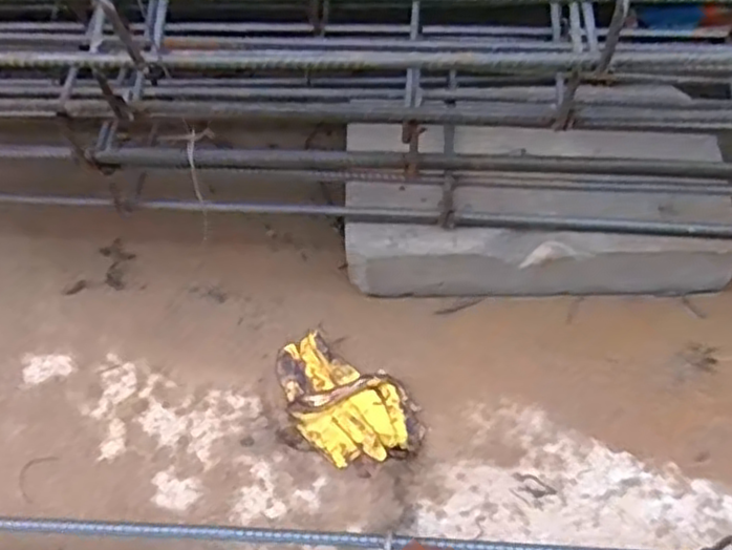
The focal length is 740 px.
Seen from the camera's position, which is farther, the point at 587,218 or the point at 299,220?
the point at 299,220

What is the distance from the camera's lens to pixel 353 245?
63.7cm

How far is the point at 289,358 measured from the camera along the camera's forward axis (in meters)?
0.65

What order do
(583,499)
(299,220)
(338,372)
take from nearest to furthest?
(583,499) → (338,372) → (299,220)

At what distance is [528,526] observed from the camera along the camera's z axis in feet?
1.86

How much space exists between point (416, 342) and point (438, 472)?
0.12m

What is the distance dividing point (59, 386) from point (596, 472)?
462 millimetres

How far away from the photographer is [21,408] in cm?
63.9

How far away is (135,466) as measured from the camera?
60.6cm

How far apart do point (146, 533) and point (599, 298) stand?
0.43 meters

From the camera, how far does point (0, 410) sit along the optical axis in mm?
639

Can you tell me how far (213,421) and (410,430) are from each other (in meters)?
0.17

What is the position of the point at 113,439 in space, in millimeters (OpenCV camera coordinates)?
(-212, 138, 619)

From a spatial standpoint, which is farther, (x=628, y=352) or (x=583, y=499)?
(x=628, y=352)

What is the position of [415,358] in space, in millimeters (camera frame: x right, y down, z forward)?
(44, 74, 654)

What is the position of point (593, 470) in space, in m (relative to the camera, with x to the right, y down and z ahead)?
(0.182, 0.157, 0.592)

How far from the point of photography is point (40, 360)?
26.14 inches

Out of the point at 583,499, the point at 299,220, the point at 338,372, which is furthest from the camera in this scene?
the point at 299,220

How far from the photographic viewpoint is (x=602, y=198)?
642 millimetres

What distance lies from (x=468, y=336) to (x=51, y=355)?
0.38 meters

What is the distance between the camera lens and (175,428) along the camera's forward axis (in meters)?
0.62

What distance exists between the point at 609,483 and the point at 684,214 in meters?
0.24

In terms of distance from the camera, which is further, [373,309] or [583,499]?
[373,309]
